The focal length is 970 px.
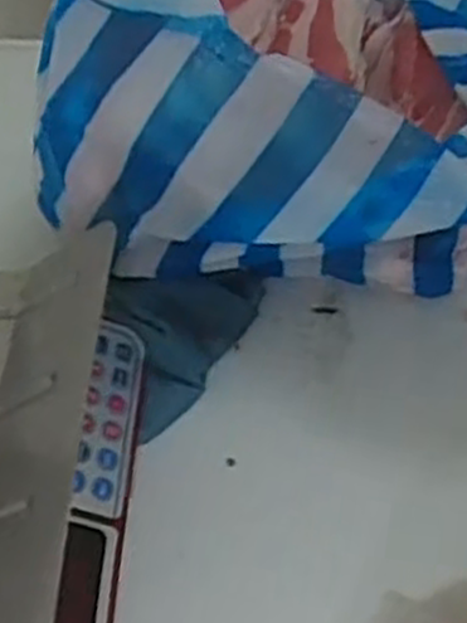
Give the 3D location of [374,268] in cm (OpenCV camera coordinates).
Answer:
(9.6, -2.9, 66.0)

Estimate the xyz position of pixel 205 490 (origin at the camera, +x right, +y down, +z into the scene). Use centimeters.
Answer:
(-1.7, 11.3, 63.9)

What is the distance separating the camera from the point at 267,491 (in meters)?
0.639

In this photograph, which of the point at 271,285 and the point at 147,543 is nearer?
the point at 147,543

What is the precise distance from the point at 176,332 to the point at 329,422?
12.0 centimetres

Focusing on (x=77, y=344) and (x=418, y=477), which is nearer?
(x=77, y=344)

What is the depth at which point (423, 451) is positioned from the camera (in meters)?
0.650

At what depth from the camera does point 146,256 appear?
2.212ft

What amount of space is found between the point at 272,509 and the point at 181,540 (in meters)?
0.059

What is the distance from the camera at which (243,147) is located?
1.885 feet

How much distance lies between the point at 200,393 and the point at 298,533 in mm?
114

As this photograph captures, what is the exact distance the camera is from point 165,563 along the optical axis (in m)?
0.621

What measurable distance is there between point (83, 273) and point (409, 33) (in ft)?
0.949

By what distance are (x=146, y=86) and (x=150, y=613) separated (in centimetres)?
31.7

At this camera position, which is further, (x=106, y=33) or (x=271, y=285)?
(x=271, y=285)

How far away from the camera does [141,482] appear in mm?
638

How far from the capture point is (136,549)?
2.039 feet

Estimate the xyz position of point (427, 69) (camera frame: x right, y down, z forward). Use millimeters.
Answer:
(134, -167, 650)

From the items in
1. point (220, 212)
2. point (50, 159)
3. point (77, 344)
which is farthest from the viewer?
point (50, 159)

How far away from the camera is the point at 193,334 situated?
682mm

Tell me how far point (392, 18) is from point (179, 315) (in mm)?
270

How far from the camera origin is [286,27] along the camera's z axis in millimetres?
664

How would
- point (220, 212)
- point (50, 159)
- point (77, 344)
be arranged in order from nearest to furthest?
1. point (77, 344)
2. point (220, 212)
3. point (50, 159)
